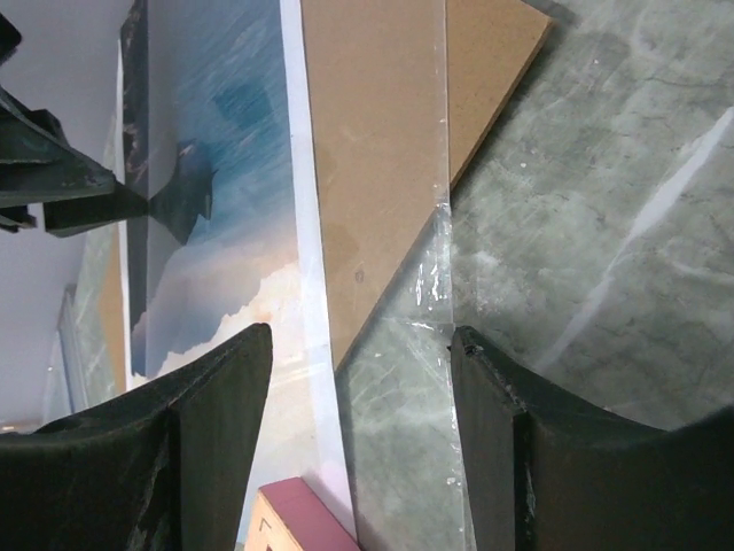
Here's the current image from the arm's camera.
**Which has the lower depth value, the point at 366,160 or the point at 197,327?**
The point at 366,160

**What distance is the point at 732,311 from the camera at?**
99 mm

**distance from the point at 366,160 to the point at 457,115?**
44 mm

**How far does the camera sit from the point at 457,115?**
151 mm

